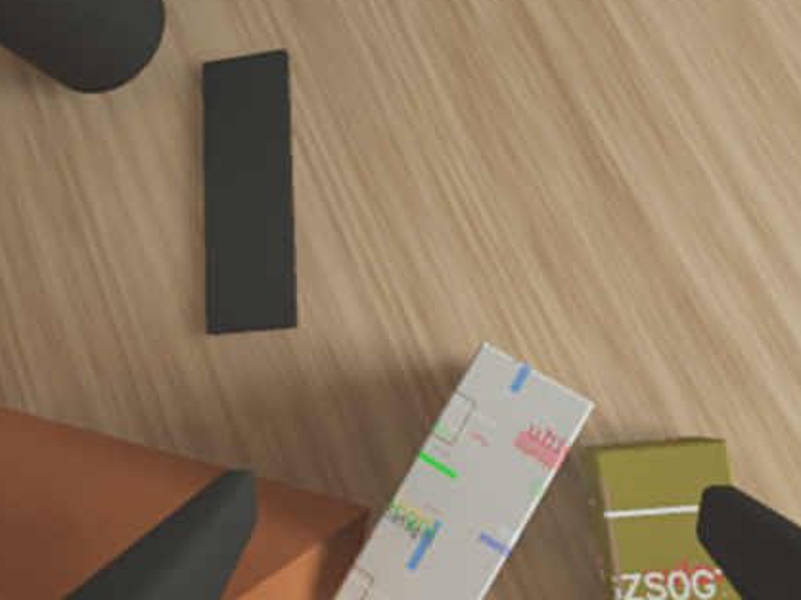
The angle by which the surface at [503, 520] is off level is 0°.
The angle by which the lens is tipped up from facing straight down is 16°.
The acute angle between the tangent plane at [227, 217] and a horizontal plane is 0°.
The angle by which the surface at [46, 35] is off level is 86°.
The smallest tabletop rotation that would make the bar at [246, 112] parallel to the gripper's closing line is 85°.
